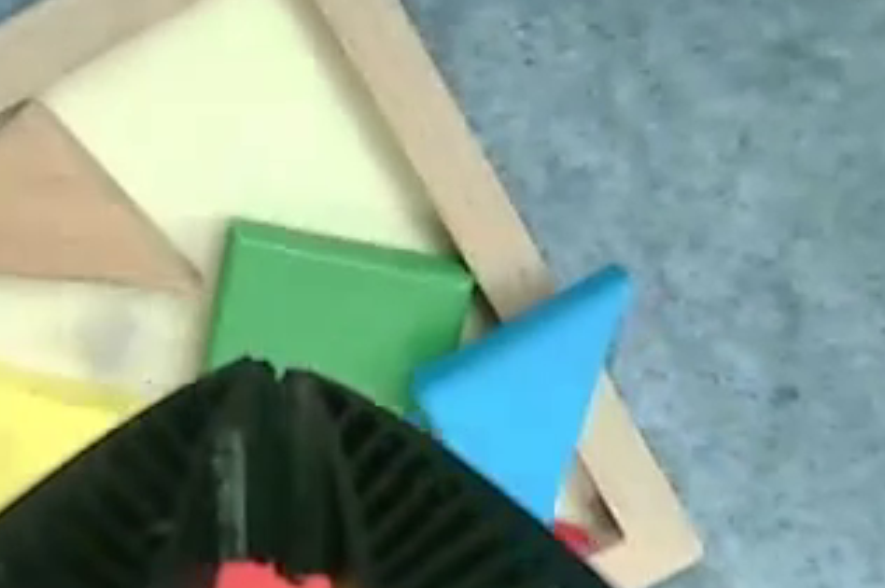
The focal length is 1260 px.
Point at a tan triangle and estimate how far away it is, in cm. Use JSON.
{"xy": [29, 208], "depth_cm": 17.4}
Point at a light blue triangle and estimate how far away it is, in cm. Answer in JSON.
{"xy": [508, 399], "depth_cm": 17.7}
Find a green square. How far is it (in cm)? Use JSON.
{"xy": [351, 312], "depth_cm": 17.9}
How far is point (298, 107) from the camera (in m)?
0.178
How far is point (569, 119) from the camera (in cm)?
18.4
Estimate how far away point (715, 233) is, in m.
0.190
